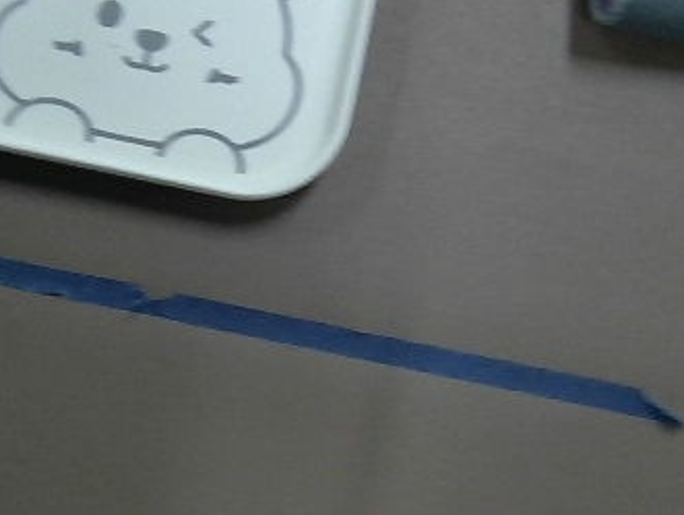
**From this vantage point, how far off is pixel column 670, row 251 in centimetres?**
35.3

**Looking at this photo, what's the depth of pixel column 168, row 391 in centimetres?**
32.2

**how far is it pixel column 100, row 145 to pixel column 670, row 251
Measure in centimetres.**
20.6

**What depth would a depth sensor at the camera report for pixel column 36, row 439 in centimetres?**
31.3

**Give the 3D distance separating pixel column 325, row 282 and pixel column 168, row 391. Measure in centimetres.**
6.7

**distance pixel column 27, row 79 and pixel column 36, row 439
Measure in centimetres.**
12.7

